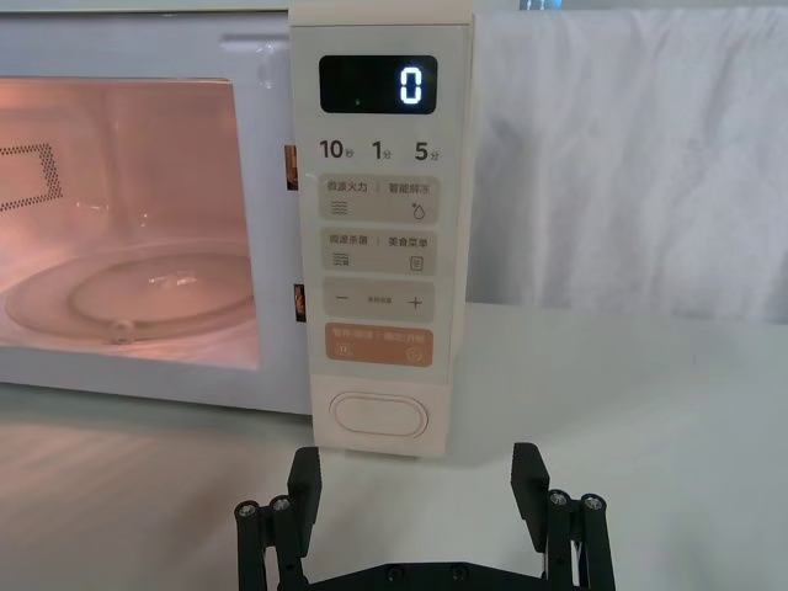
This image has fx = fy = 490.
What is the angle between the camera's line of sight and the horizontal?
23°
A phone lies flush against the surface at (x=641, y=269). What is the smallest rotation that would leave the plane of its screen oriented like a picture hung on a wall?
3°
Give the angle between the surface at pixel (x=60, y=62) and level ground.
90°
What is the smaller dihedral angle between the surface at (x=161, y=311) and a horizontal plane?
2°
